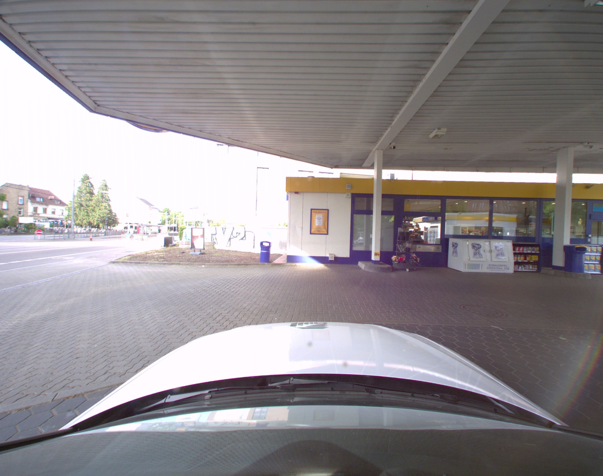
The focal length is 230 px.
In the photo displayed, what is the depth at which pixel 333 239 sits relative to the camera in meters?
9.36

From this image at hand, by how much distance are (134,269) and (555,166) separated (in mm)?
16902

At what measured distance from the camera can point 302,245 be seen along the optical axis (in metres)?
9.38

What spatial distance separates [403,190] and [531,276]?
511cm

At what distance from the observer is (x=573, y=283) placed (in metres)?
6.83

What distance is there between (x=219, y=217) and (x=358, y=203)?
3382 centimetres

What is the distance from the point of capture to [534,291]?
587cm

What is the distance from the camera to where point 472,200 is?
1000cm

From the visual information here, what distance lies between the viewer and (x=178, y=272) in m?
8.46

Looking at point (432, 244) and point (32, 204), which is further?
point (32, 204)

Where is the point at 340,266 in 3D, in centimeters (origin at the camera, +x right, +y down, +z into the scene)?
(136, 116, 878)

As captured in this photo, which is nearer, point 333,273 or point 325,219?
point 333,273

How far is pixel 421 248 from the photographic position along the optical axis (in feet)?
30.3

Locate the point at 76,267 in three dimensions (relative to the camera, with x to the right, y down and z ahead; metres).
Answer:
(-10.41, 1.36, 10.23)

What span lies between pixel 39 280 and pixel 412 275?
12397 millimetres

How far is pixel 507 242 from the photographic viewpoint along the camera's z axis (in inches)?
327

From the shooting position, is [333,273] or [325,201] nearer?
[333,273]

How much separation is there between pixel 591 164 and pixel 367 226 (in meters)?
10.5

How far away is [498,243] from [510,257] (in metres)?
0.67

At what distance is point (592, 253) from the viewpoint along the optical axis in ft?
27.8

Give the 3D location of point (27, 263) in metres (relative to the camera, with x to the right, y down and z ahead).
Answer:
(-13.61, 1.32, 11.04)

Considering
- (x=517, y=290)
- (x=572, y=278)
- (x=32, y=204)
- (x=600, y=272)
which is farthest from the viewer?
(x=32, y=204)

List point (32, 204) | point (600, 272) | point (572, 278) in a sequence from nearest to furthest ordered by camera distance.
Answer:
point (572, 278) < point (600, 272) < point (32, 204)
